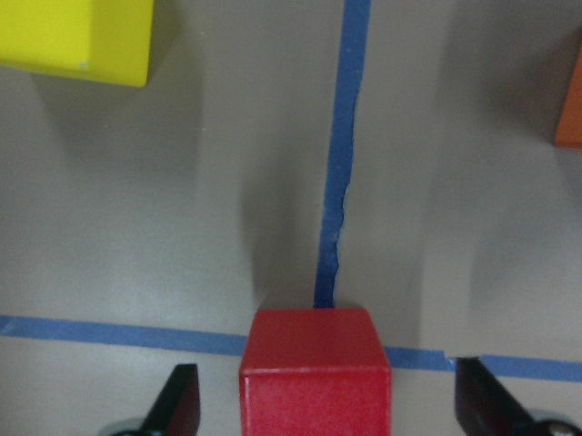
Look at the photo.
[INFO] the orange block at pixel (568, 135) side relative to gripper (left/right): Right.
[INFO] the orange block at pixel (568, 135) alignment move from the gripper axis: 3.6 inches to the right, 3.5 inches up.
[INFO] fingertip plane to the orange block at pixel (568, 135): 0.2 inches.
